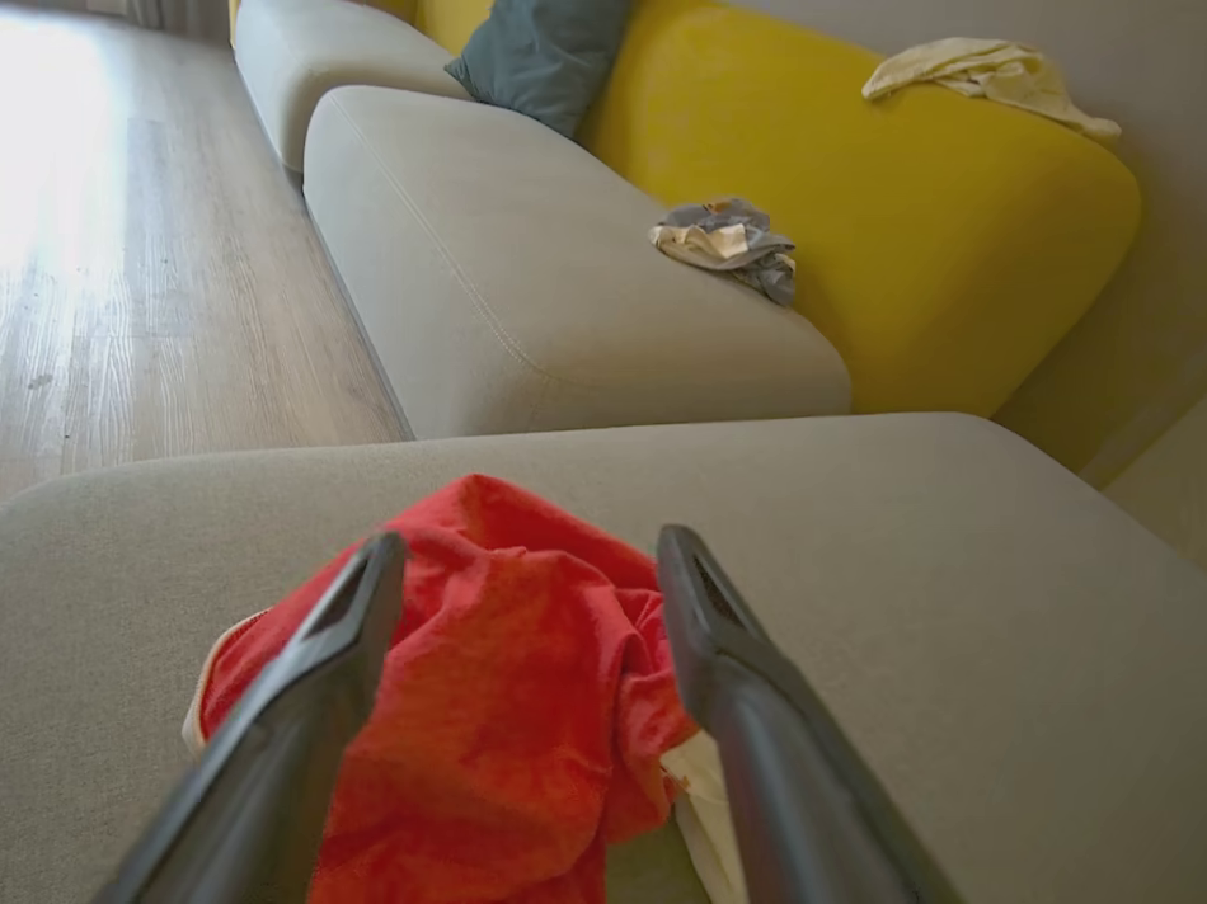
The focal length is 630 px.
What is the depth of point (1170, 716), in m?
0.427
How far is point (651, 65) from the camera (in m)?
1.121
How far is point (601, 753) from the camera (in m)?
0.187
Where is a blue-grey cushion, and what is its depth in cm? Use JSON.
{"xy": [534, 61], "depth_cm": 122.7}
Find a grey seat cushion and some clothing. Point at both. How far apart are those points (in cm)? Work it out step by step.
Grey seat cushion: pixel (1093, 730), depth ≈ 39.7 cm
Clothing: pixel (714, 235), depth ≈ 84.5 cm
Difference in the image plane ≈ 48.4 cm
Depth difference = 84.5 − 39.7 = 44.8 cm
Distance = √(difference in the image plane² + depth difference²) = √(48.4² + 44.8²) = 66.0 cm
